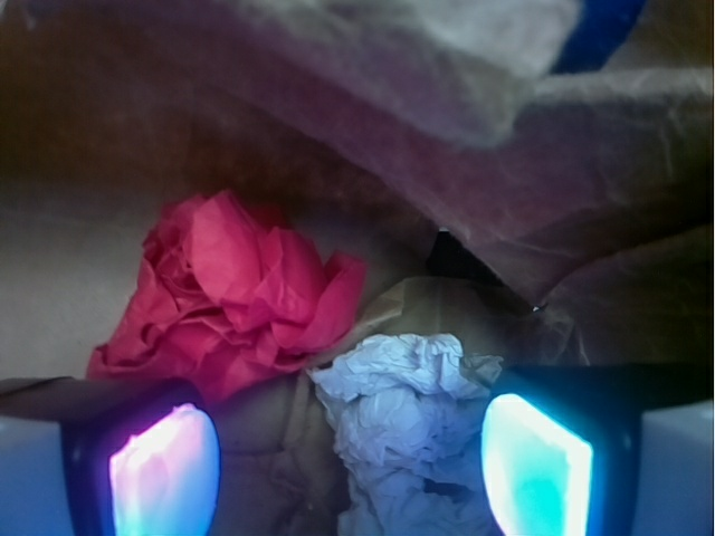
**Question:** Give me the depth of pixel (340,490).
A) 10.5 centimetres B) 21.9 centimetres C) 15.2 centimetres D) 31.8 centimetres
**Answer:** A)

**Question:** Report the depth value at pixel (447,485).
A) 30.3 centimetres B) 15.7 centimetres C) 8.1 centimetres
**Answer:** C)

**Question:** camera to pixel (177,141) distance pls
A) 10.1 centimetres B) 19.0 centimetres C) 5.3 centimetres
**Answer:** A)

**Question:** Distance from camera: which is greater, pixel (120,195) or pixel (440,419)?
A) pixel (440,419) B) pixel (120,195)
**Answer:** B)

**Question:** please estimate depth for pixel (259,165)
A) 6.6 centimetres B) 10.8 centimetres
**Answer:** B)

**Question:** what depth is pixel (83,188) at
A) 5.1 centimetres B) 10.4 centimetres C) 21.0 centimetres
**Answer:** B)

